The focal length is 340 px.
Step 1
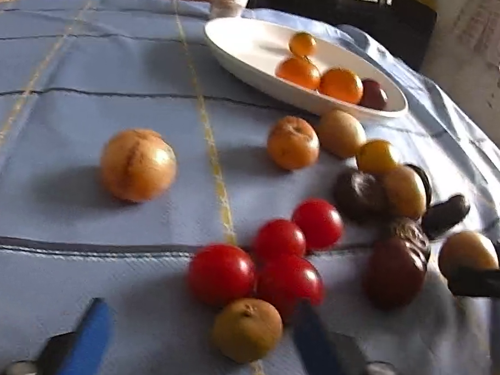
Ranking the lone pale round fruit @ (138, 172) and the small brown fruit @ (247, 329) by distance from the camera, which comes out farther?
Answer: the lone pale round fruit
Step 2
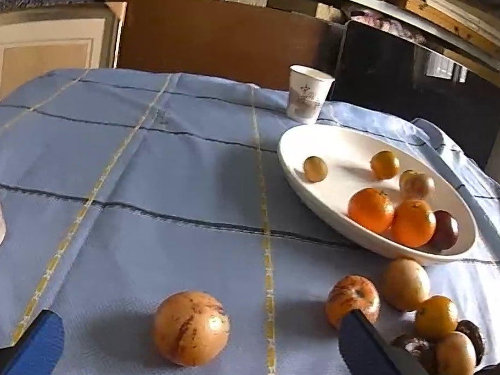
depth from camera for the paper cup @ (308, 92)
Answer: about 494 millimeters
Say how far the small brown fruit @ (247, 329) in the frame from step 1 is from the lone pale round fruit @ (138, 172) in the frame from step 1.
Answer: about 99 millimeters
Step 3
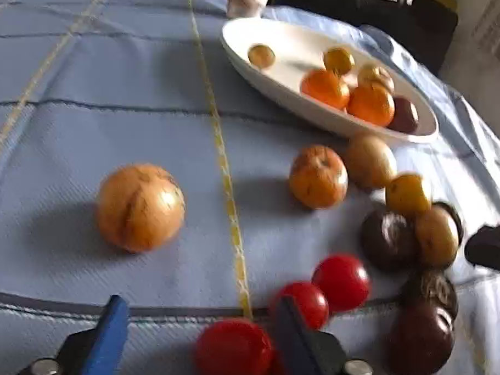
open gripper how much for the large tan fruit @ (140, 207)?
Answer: about 44 millimeters
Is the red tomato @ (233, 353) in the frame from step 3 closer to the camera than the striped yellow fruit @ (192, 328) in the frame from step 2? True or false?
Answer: true
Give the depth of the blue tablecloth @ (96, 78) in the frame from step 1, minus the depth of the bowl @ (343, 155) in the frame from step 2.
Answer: -132 millimeters
